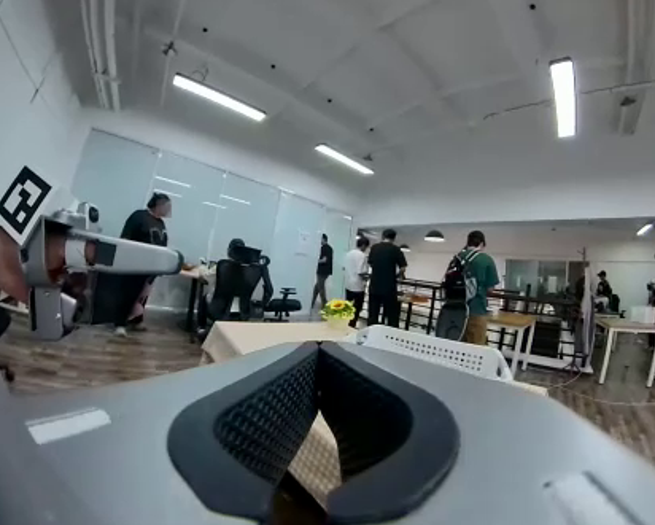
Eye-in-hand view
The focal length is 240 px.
Input: Please report the distance between the lens and the basket located at (441, 353).
Output: 63 centimetres.
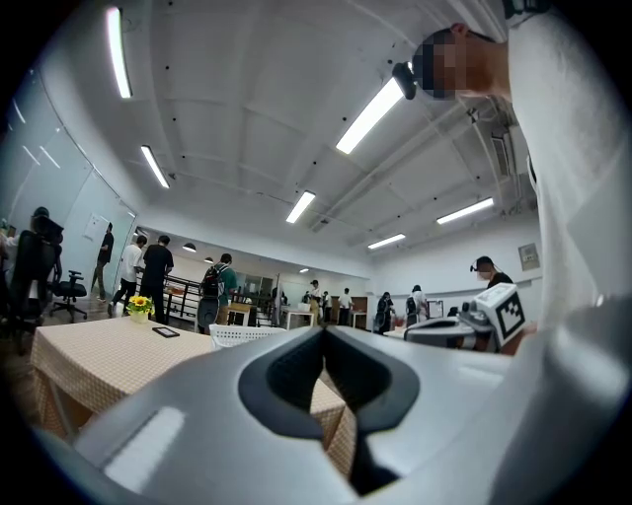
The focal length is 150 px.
Input: Please report the distance between the lens and the basket located at (243, 336).
Output: 57 centimetres.
